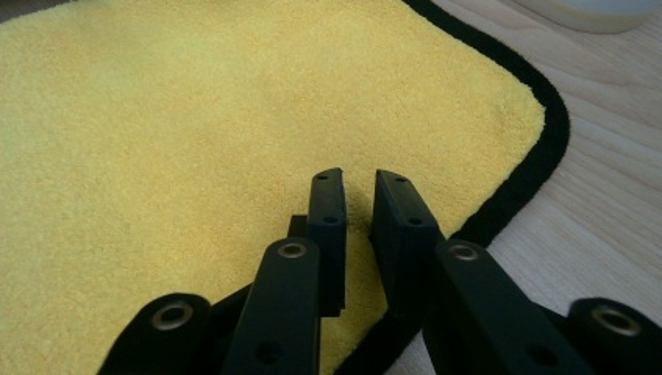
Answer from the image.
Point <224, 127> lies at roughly 4.6 inches from the camera.
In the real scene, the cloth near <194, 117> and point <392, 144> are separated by 2.8 inches, point to point.
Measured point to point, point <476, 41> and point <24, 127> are 7.1 inches apart.
